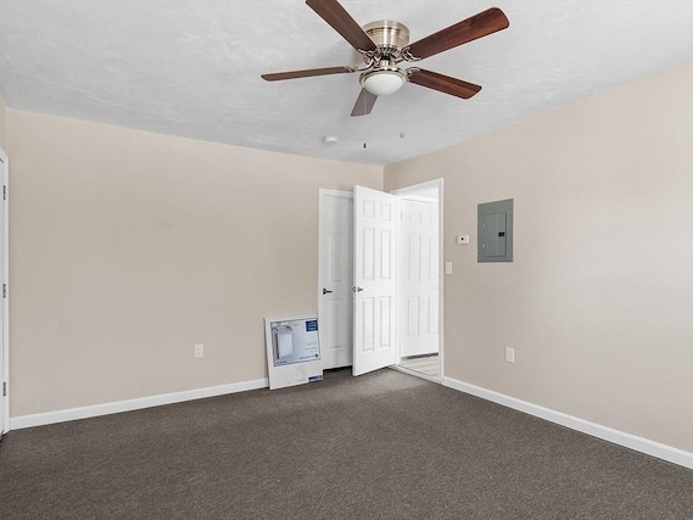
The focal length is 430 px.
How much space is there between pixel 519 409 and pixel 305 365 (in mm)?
2079

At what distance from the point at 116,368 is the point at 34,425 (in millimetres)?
658

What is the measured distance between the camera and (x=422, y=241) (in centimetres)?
557

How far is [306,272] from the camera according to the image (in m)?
4.60

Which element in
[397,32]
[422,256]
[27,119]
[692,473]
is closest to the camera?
[397,32]

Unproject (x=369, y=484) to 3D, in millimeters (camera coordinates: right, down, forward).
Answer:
(131, 1263, 2407)

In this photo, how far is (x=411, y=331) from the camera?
550 cm

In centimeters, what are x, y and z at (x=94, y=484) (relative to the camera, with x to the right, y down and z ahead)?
(-143, 127, 243)

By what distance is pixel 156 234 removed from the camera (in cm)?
381

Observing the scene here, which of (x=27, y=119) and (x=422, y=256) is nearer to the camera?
(x=27, y=119)

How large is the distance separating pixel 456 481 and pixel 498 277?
188cm

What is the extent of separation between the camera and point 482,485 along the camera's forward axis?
2.38 meters

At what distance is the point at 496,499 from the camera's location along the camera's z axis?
2236 millimetres

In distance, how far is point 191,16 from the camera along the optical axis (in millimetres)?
2047

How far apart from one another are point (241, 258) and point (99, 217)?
1.26 metres

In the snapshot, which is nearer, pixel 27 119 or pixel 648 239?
pixel 648 239

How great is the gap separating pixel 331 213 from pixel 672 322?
326cm

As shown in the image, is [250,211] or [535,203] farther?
[250,211]

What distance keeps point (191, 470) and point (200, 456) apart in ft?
0.63

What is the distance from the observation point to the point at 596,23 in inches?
82.2

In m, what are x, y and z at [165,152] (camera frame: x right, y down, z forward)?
(-1.63, -0.96, 3.86)

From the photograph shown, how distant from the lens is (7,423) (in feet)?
10.5

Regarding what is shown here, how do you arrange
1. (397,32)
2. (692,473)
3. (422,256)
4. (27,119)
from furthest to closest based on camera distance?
(422,256) → (27,119) → (692,473) → (397,32)
